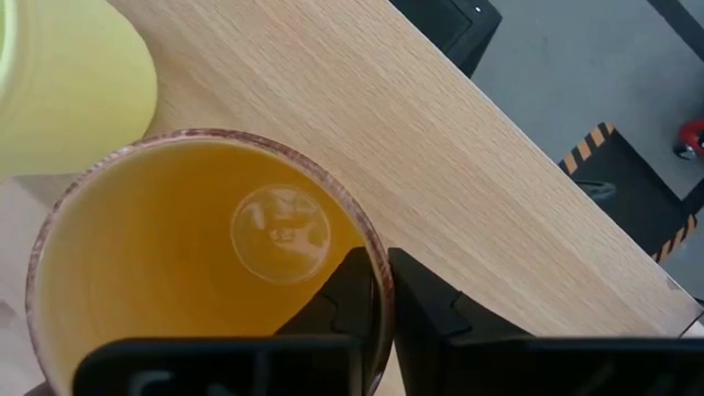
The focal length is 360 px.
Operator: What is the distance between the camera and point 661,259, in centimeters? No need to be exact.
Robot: 135 cm
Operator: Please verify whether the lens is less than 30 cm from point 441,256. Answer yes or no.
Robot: yes
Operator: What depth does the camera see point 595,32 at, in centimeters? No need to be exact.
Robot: 126 cm
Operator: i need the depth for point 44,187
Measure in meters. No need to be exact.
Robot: 0.33 m
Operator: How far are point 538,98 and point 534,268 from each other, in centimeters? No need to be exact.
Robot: 130 cm
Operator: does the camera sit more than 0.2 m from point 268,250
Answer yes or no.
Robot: no
